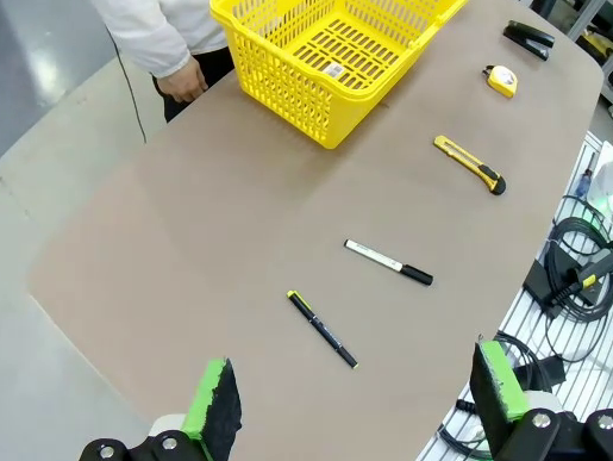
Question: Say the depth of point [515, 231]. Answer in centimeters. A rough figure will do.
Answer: 65 cm.

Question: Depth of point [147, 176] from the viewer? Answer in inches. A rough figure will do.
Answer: 24 in.

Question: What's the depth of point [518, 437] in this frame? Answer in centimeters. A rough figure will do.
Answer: 8 cm.

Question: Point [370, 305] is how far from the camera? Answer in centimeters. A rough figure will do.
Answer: 58 cm.

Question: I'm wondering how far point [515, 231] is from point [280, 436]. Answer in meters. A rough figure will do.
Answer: 0.48 m.

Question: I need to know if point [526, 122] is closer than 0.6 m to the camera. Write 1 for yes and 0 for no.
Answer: 0

